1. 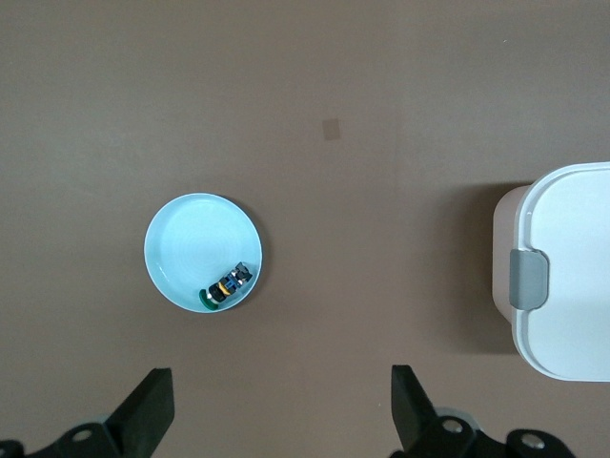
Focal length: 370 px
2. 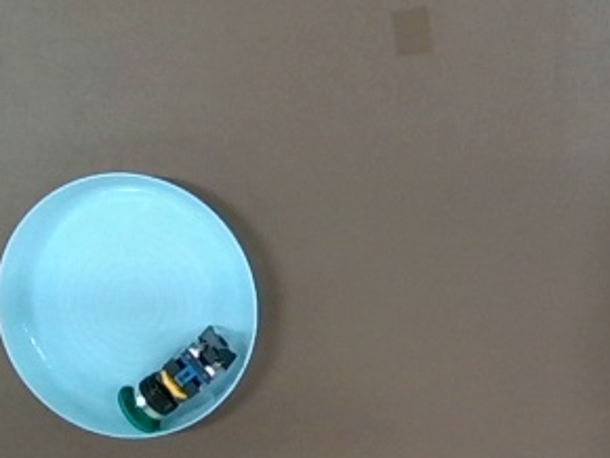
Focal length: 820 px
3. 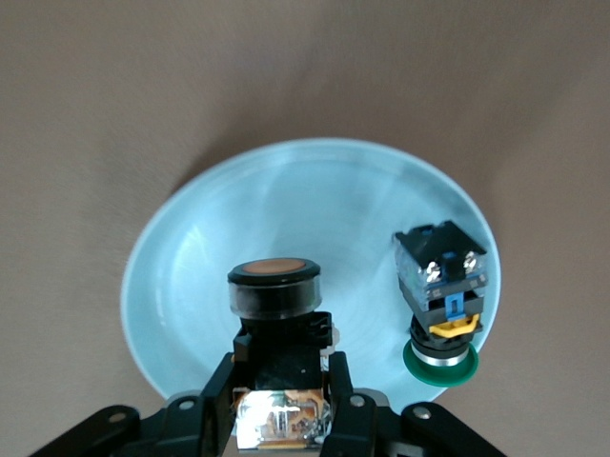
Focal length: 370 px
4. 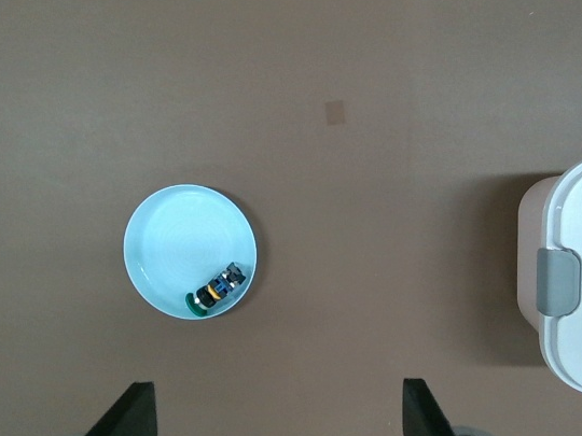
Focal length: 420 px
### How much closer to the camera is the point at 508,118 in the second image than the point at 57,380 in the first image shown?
0.106 m

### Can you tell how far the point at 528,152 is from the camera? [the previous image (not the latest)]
0.172 m

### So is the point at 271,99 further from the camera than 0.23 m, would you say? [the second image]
yes

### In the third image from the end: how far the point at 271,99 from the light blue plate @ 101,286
0.179 m

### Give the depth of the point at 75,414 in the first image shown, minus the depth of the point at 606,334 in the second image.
0.110 m

